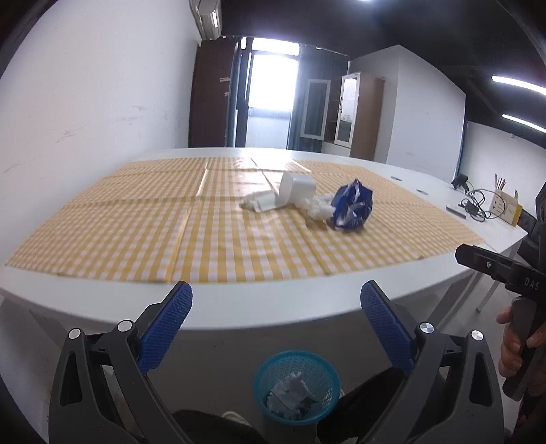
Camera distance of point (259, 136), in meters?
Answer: 3.454 m.
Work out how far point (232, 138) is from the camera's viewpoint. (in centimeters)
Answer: 315.4 cm.
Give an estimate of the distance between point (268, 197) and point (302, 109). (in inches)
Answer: 128.9 in.
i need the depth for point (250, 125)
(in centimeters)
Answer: 333.6 cm.
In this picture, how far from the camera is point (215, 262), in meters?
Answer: 0.246 m.
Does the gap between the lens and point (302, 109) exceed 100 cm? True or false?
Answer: True.
